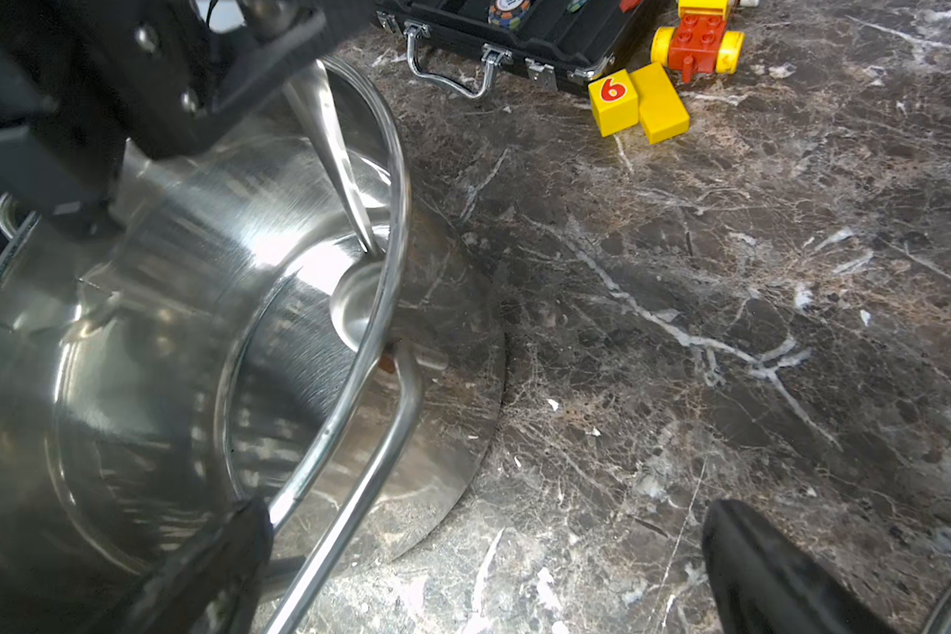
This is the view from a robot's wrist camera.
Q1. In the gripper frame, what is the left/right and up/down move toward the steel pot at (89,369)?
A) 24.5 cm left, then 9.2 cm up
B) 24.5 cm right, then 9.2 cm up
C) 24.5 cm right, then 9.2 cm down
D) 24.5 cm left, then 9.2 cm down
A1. D) 24.5 cm left, then 9.2 cm down

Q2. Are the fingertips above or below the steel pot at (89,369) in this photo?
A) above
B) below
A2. B) below

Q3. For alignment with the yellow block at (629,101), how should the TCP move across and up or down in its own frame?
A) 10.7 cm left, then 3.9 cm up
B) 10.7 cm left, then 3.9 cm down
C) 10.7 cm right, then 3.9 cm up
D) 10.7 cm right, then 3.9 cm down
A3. C) 10.7 cm right, then 3.9 cm up

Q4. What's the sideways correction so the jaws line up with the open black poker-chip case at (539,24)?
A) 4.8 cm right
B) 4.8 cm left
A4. A) 4.8 cm right

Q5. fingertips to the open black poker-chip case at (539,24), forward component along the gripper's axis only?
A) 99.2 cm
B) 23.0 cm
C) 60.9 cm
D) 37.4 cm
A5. D) 37.4 cm

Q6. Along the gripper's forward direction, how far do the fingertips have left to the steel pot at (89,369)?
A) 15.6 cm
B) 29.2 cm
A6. A) 15.6 cm

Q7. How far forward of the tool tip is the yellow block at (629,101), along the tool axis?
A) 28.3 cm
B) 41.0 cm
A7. A) 28.3 cm

